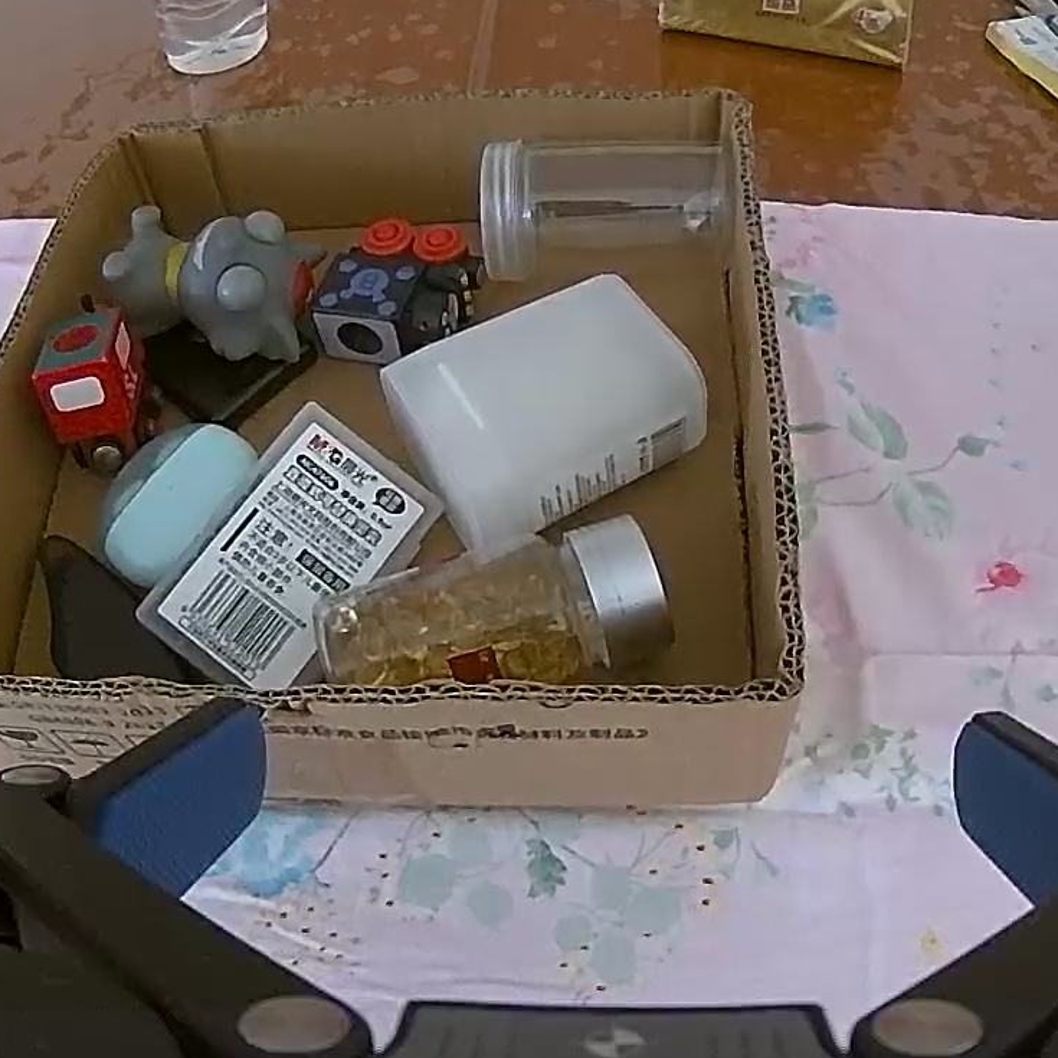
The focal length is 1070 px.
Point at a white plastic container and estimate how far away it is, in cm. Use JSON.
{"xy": [543, 402], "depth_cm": 30.8}
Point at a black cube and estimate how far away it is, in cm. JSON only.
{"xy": [392, 315], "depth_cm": 35.8}
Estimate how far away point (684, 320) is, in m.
0.394
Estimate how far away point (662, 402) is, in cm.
31.5
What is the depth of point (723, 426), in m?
0.357
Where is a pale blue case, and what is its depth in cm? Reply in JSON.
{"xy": [176, 495], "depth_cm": 31.5}
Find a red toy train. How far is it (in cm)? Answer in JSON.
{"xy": [85, 380], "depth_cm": 31.2}
